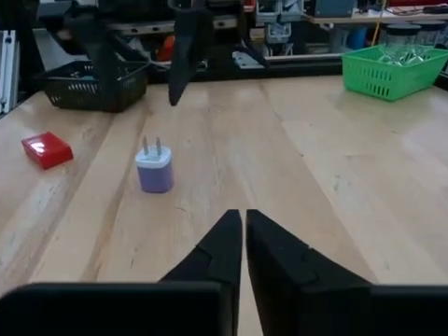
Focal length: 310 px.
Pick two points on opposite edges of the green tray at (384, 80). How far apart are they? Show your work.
Actual size ≈ 15.5 cm
Edge pixels: (343, 71), (437, 76)
Size in the image = √((437 - 343)² + (76 - 71)²) = 94 px
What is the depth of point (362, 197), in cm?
27.4
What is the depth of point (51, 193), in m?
0.295
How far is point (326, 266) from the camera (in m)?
0.065
